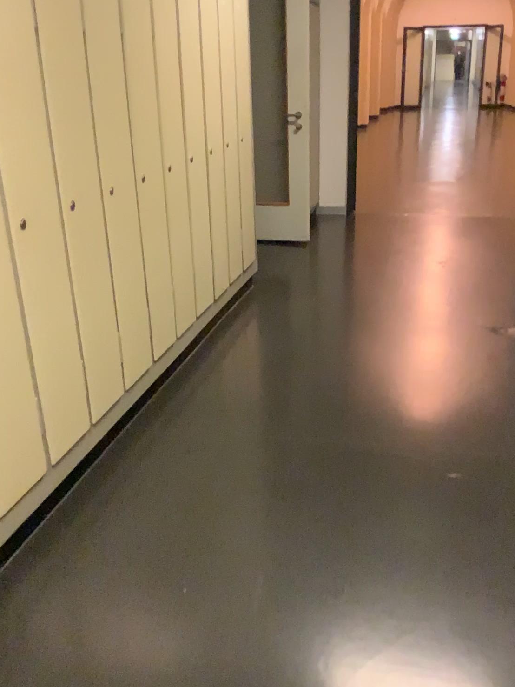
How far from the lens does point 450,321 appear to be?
13.7ft

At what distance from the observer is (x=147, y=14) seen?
117 inches

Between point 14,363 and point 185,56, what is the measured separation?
1.90 meters

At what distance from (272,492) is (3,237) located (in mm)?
1217

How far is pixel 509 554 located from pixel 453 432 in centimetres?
81

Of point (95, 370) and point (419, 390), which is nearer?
point (95, 370)

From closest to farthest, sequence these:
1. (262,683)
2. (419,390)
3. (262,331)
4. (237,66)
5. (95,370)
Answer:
1. (262,683)
2. (95,370)
3. (419,390)
4. (262,331)
5. (237,66)

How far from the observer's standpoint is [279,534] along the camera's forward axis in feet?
7.71

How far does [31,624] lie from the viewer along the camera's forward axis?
6.55ft

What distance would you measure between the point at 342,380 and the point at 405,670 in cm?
179

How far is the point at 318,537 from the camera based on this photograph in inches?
91.6

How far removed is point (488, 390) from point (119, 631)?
2.04m

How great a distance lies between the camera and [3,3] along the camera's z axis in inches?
81.2

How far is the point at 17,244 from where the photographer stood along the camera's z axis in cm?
216

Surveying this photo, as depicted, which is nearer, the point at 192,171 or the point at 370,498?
the point at 370,498

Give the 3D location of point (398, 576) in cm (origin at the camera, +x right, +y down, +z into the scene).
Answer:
(41, 68, 213)

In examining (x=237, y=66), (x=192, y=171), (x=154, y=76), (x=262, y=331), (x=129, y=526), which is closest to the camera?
(x=129, y=526)

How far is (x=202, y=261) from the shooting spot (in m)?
3.87

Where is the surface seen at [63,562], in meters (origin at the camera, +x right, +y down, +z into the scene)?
(-0.59, 0.66, 2.24)

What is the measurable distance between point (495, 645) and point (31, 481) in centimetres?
145

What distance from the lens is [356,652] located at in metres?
1.85

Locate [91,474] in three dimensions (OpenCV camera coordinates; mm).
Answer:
(-611, 483, 2726)

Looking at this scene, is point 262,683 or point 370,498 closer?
point 262,683
